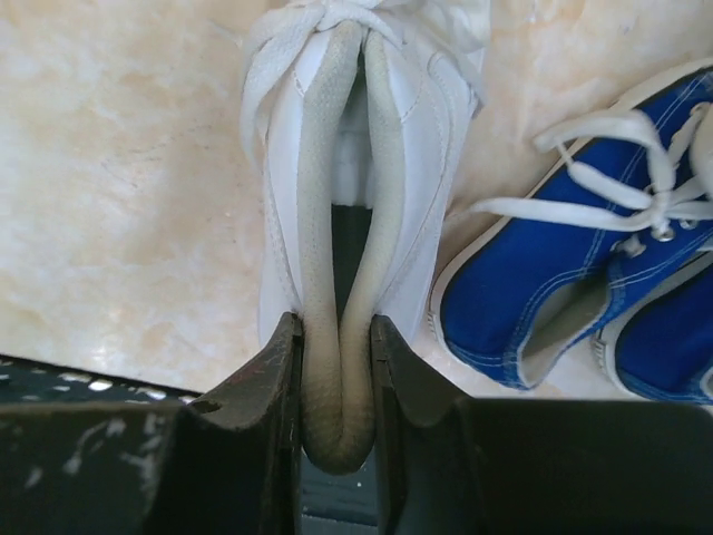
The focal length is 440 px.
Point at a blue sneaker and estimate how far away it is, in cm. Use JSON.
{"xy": [619, 214], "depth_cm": 22.1}
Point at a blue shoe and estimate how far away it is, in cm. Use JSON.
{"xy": [654, 350], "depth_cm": 23.4}
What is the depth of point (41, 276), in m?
0.262
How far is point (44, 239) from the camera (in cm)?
26.0
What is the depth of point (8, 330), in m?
0.265
